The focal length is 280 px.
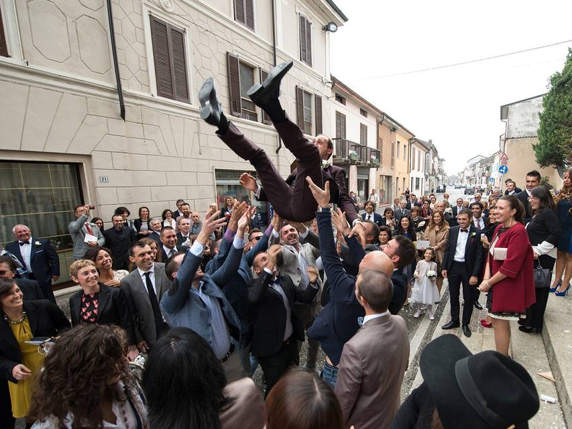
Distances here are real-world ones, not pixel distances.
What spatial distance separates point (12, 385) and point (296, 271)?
8.54 ft

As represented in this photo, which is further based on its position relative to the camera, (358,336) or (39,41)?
(39,41)

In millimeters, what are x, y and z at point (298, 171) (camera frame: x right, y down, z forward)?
(110, -382, 2464)

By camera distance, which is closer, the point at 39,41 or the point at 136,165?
the point at 39,41

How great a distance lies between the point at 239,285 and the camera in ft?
8.56

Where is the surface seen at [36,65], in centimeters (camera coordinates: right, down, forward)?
(-462, -276, 506)

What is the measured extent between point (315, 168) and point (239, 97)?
801cm

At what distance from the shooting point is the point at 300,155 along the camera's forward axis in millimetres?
2255

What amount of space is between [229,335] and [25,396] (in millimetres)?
1722

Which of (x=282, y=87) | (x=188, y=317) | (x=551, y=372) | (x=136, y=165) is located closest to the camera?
(x=188, y=317)

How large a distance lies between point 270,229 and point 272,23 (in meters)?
10.3

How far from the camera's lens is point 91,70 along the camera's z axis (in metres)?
5.90

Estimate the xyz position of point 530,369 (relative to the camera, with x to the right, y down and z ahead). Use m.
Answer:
(2.52, 1.59, 2.94)

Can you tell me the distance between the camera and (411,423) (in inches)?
48.0

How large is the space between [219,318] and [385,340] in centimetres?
126

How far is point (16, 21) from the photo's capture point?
4828 mm

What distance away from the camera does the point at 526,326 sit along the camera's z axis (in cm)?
354

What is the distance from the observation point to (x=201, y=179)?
8394mm

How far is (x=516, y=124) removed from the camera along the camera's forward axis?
26501mm

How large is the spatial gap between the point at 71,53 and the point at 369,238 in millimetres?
6787

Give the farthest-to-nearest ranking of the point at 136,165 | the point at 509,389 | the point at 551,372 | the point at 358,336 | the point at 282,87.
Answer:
the point at 282,87
the point at 136,165
the point at 551,372
the point at 358,336
the point at 509,389

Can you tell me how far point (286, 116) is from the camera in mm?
2057

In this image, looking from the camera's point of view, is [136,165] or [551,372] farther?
[136,165]
